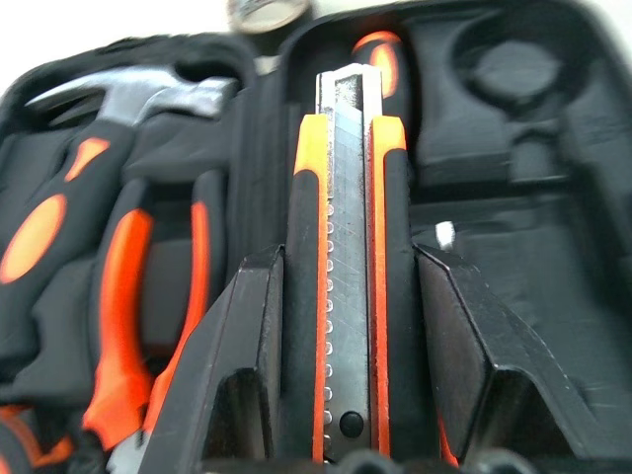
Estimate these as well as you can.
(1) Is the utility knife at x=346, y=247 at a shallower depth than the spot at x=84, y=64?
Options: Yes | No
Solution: Yes
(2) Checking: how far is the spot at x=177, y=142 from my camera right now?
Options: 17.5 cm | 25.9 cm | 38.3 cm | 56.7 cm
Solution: 17.5 cm
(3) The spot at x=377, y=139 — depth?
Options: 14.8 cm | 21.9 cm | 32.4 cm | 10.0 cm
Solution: 10.0 cm
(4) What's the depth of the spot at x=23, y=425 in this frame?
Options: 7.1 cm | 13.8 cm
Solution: 13.8 cm
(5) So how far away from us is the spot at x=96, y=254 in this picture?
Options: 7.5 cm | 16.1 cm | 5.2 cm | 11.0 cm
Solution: 16.1 cm
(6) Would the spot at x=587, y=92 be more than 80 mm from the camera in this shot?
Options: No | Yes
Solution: Yes
